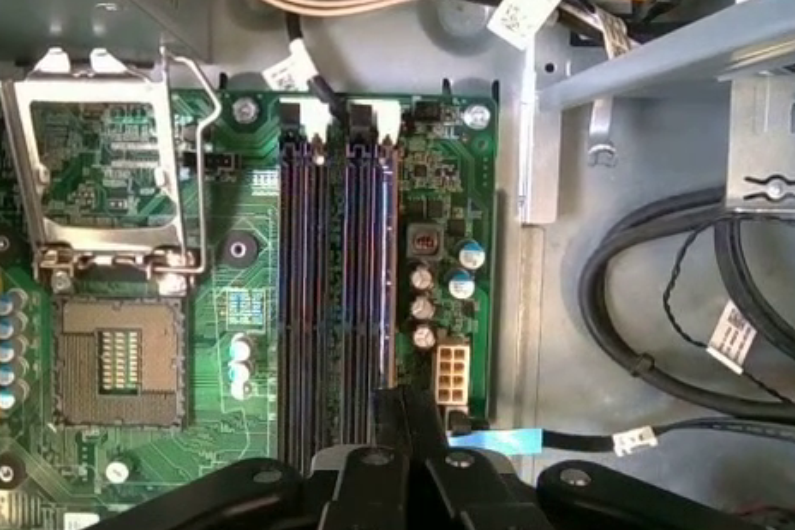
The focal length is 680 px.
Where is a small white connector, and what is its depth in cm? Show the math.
Location: (454, 369)
Edge pixels: (450, 406), (453, 343)
Size in the image = √((453 − 450)² + (406 − 343)²) = 63 px
Real size ≈ 2.0 cm
Distance = focal length × real size ÷ size in the image = 680 × 2.0 ÷ 63 = 21.6 cm
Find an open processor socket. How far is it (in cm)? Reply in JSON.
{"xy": [115, 258], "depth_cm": 20.7}
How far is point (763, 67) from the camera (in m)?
0.15
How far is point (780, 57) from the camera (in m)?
0.14
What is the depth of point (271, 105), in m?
0.21
